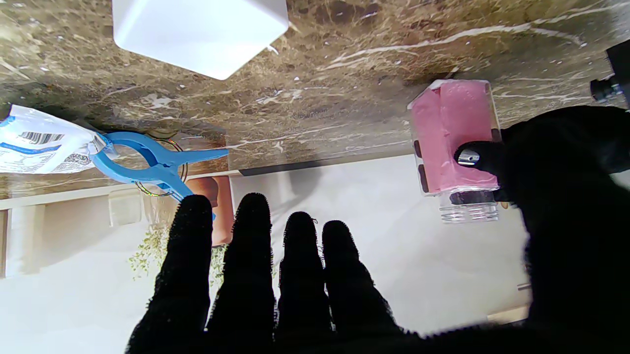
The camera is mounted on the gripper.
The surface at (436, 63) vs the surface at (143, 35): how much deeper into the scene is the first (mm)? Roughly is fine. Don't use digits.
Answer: One hundred twenty-four millimetres.
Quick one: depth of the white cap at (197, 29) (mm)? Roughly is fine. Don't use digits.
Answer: One hundred fourteen millimetres.
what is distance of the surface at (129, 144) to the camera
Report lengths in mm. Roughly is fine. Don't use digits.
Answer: Two hundred ninety-two millimetres.
